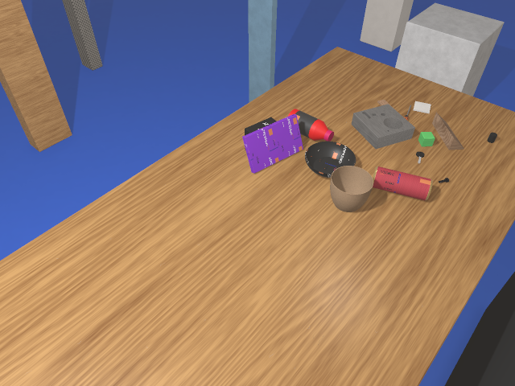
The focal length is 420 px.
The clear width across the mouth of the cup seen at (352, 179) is 93 mm.
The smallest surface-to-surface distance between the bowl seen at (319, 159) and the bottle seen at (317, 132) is 16 mm.
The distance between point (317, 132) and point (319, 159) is 78 mm.
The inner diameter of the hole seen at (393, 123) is 53 mm.
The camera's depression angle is 45°.
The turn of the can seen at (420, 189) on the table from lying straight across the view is 21°.
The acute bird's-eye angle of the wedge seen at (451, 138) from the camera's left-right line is 85°.
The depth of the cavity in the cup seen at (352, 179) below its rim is 73 mm.
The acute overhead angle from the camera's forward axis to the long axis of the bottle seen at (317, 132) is 50°.
